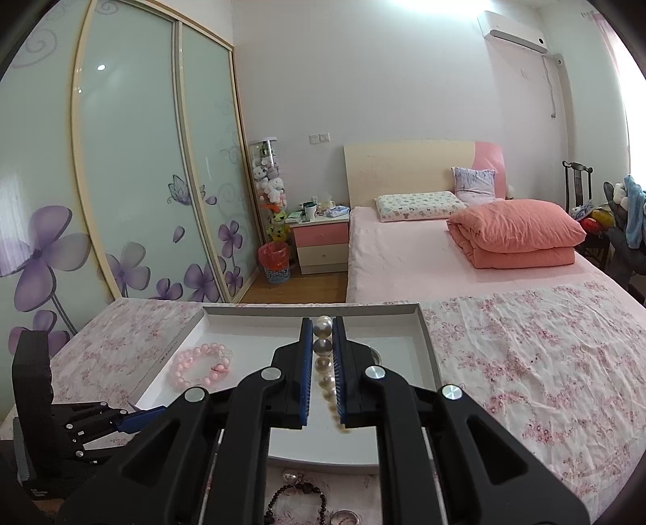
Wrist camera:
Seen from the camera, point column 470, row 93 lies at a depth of 1.57 m.
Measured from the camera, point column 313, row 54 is 1.64 m away.
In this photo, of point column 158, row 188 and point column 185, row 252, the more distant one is point column 185, row 252.
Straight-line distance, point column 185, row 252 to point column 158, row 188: 0.42 m.
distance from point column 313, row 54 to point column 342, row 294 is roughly 2.08 m
